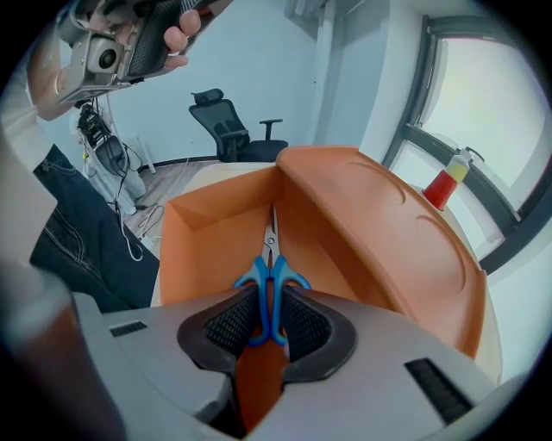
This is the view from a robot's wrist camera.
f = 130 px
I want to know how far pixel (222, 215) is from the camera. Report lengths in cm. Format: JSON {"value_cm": 15}
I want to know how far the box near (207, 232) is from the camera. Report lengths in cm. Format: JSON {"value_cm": 15}
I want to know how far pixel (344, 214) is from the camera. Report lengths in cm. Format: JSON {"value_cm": 9}
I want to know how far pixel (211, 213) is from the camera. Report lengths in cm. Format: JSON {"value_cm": 14}
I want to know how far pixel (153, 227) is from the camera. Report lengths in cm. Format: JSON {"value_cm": 106}
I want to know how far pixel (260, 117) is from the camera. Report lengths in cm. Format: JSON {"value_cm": 138}
